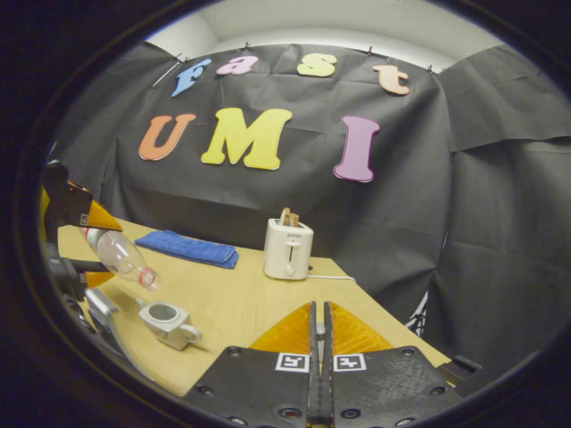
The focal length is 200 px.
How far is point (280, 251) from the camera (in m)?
0.532
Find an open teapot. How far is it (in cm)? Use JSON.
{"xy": [169, 321], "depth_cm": 15.9}
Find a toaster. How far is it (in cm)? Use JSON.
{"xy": [288, 248], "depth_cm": 53.2}
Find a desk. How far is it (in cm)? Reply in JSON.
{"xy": [249, 297], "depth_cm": 39.9}
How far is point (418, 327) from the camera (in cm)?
71.7
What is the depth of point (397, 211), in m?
0.731
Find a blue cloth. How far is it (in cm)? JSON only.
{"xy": [190, 248], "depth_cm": 53.8}
